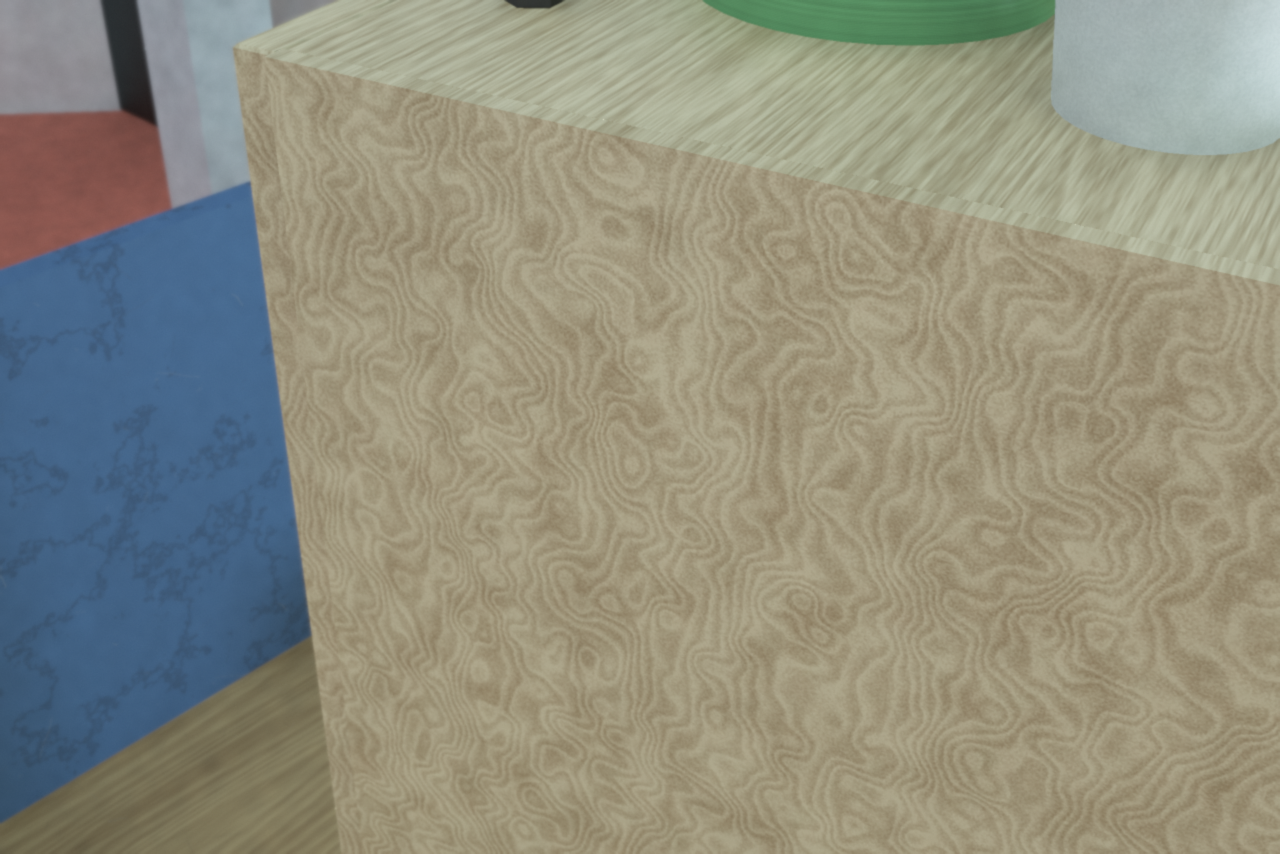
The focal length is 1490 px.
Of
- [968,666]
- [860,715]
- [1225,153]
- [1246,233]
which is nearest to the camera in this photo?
[1246,233]

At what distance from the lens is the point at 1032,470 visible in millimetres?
325

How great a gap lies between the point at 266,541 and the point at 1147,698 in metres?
0.832

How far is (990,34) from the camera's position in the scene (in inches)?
15.54

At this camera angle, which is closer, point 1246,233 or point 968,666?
point 1246,233

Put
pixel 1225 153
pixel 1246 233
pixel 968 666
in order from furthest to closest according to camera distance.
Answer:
pixel 968 666 → pixel 1225 153 → pixel 1246 233

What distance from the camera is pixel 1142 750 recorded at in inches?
13.66

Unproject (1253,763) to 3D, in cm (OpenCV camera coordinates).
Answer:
(13.7, 7.5, 33.4)

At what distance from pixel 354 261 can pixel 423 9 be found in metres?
0.074

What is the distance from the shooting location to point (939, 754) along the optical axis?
1.240 feet

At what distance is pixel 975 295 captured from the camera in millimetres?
311

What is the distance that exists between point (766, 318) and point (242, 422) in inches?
29.16

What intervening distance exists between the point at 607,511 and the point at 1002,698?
110 millimetres

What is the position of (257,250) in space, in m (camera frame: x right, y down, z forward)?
(-0.248, -0.115, 0.969)

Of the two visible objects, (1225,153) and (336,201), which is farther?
(336,201)

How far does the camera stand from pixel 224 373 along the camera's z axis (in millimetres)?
988

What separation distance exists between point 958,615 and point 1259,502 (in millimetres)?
77

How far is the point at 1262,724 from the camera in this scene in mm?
328

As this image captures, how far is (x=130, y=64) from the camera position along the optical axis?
3.596 meters

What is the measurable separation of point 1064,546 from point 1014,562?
0.043ft

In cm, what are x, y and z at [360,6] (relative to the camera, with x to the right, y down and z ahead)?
(-7.7, -11.5, 40.9)

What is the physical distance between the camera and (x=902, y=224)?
31.1 centimetres
